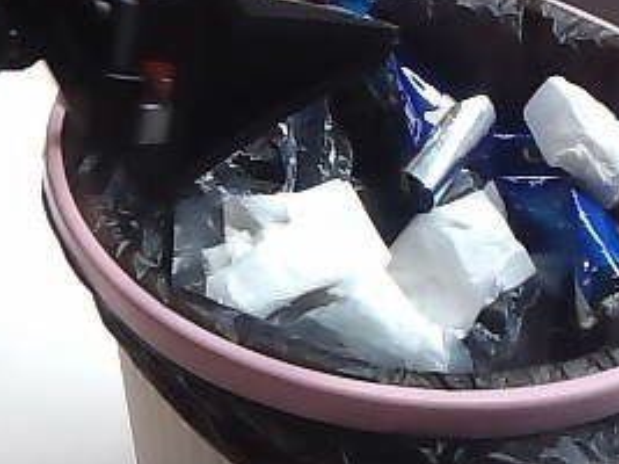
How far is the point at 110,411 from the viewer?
602 mm

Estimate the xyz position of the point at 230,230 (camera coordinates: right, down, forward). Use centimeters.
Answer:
(-2.7, 0.0, 35.8)

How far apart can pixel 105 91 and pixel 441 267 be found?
17.0cm

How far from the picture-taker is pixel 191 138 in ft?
0.853

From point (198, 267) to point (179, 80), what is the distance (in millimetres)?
107

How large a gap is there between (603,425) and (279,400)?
9.1 cm

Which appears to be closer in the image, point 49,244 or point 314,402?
point 314,402

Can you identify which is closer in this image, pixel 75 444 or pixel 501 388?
pixel 501 388

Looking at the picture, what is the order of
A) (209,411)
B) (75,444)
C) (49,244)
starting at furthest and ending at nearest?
(49,244)
(75,444)
(209,411)

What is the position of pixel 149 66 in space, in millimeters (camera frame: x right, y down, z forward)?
(-35, -36, 228)

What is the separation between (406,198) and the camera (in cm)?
38.1

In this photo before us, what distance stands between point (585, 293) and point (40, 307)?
1.340ft

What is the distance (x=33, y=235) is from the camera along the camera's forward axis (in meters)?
0.715

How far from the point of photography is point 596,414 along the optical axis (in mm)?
296

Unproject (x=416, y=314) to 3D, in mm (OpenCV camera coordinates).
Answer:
(35, 27, 348)

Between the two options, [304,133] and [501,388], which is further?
[304,133]

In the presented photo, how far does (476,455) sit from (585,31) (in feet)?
0.707

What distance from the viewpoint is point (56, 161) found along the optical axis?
352 mm

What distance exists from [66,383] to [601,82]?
13.86 inches

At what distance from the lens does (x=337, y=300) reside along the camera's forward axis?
1.111 ft

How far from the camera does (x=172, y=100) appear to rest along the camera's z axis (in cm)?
24.2

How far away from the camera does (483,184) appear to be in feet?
1.281

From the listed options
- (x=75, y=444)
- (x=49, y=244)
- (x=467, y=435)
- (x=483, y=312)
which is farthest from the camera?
(x=49, y=244)
